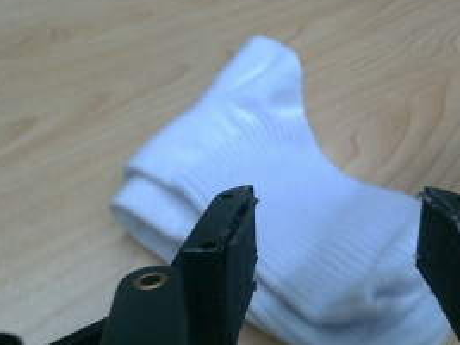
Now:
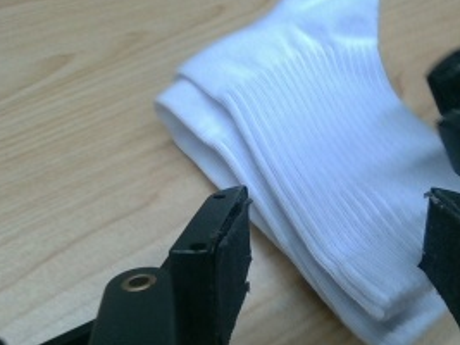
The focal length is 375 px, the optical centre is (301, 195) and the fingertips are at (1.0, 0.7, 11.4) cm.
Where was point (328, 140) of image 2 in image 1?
[282, 210]
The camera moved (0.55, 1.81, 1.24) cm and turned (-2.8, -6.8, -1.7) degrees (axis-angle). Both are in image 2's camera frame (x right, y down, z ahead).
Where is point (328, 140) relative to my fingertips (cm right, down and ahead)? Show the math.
Match in image 1: (282, 210)
Lens distortion: small
Without the rotation = (282, 210) rotated by (2.8, 6.8, 1.7) degrees = (326, 192)
Shift in y = 192 − 140 = 52 px
Pixels from centre = 192 − 195 = -3 px
Depth = (focal length × move down − pixels from centre × move ahead) ÷ shift = (375 × 1.81 − (-3) × 1.24) ÷ 52 = (678.75 − (-3.72)) ÷ 52 = 682.47 ÷ 52 = 13.1 cm
Right of the camera = (x − centre x) × depth ÷ focal length = (328 − 301) × 13.1 ÷ 375 = 0.9 cm
Down from the camera = (y − centre y) × depth ÷ focal length = (140 − 195) × 13.1 ÷ 375 = -1.9 cm
From the fingertips = (right, down, depth) − fingertips = (0.9, -1.9, 13.1) − (1.0, 0.7, 11.4) = (-0.1, -2.6, 1.7) cm
Between the fingers? no
